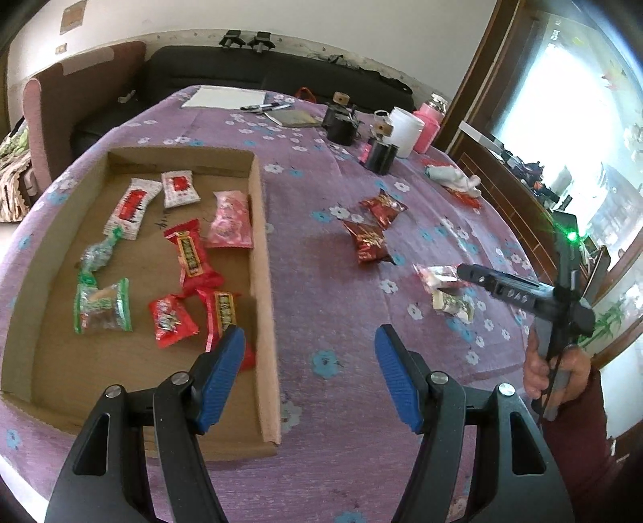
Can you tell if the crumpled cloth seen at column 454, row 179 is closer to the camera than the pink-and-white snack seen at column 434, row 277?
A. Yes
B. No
B.
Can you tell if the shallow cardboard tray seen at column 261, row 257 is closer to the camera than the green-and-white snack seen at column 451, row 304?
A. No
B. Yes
B.
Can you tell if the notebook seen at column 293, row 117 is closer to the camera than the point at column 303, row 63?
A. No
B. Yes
B.
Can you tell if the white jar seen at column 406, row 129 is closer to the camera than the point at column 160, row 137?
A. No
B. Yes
A.
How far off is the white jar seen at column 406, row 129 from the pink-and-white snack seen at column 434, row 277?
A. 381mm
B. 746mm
A.
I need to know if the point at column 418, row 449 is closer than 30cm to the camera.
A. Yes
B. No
A.
